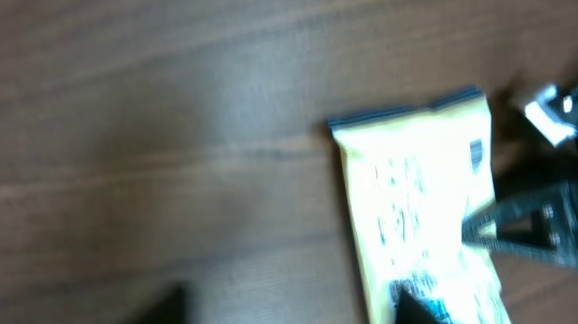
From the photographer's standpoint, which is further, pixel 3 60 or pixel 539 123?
pixel 539 123

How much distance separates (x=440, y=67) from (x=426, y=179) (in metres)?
0.086

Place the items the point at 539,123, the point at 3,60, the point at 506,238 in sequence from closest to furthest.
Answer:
the point at 3,60
the point at 539,123
the point at 506,238

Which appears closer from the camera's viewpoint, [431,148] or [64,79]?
[64,79]

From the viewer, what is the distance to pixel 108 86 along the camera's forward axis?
0.712 ft

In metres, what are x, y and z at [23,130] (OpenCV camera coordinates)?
(-0.160, -0.019, 0.208)

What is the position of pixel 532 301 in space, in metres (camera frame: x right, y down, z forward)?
(0.223, 0.128, 0.316)

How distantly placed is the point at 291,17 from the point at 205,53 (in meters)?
0.063

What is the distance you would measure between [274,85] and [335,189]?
3.44 inches

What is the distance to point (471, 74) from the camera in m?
0.277

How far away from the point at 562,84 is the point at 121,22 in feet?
1.130

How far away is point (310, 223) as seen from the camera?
25.8 centimetres

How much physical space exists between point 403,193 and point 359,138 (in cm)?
5.7

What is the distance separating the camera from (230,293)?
9.79 inches

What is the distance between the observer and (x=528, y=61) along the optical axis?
0.289 meters

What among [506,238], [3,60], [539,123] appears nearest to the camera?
[3,60]

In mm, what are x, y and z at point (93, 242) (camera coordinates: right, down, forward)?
(-127, 53, 223)

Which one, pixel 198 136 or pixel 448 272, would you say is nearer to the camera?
pixel 198 136

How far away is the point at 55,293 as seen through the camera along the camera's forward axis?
0.724 ft

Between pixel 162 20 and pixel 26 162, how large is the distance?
120 millimetres

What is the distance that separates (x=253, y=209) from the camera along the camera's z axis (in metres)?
0.247

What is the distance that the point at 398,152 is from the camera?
0.263 metres

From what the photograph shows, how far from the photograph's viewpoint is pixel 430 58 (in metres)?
0.268
